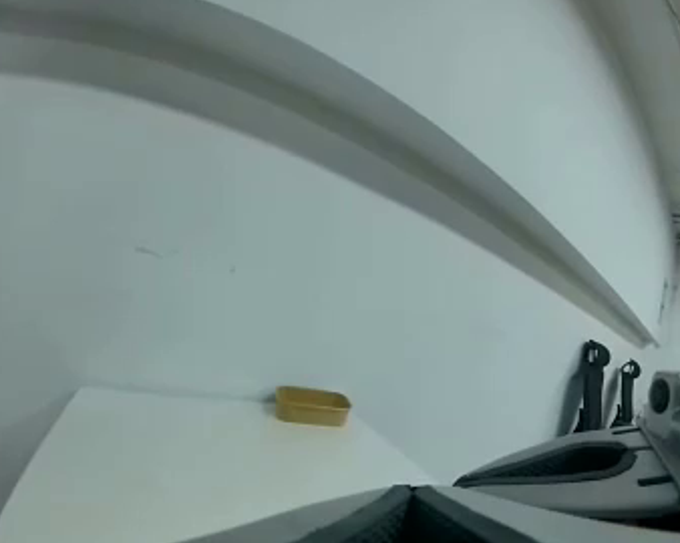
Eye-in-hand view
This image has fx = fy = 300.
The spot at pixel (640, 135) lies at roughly 158 centimetres from the camera.
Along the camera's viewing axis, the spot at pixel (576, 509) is 7 centimetres out.
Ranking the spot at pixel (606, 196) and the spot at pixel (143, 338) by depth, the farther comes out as the spot at pixel (606, 196).
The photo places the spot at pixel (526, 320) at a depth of 114 centimetres.
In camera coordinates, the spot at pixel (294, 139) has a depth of 72 centimetres.
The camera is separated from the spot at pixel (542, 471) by 11 centimetres.
